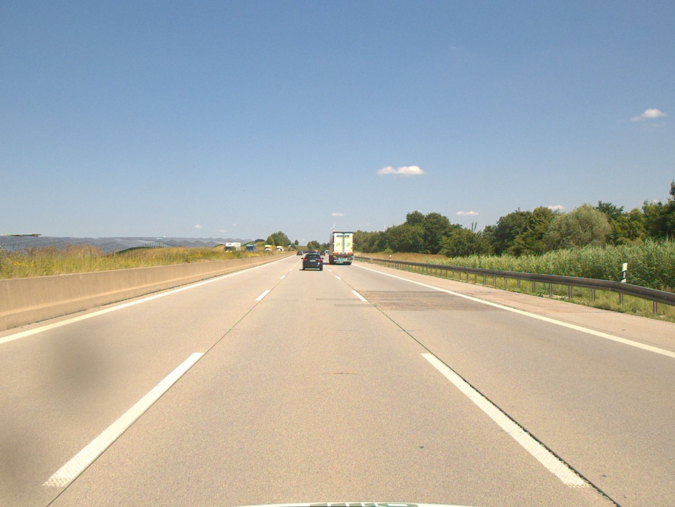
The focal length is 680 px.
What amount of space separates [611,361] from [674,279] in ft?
52.3

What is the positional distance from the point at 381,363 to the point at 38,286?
29.6ft

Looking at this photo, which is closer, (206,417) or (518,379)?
(206,417)

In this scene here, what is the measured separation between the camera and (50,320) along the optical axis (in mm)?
14973

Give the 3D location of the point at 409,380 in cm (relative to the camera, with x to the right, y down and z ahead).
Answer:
(86, 146, 823)

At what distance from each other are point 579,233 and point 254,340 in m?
70.8

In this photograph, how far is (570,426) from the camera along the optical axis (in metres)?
6.19

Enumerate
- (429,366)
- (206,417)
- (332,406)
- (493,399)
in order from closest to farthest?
(206,417)
(332,406)
(493,399)
(429,366)

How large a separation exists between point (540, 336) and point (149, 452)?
9460 mm

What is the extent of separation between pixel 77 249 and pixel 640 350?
586 inches

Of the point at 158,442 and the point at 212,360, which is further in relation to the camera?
the point at 212,360

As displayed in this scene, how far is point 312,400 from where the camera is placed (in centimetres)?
715

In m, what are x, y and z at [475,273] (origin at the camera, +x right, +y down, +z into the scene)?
(8.95, 1.25, 44.36)

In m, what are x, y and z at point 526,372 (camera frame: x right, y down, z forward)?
(2.46, 1.47, 8.92)

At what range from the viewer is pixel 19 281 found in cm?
1396

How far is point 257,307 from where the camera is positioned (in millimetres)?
18865

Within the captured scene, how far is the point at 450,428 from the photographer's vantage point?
6151mm

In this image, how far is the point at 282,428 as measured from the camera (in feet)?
19.4

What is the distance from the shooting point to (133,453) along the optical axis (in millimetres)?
5141

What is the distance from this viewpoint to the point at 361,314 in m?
17.1

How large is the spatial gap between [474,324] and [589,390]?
7426mm

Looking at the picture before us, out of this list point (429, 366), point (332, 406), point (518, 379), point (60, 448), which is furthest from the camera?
point (429, 366)

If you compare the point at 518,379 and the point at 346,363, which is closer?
the point at 518,379
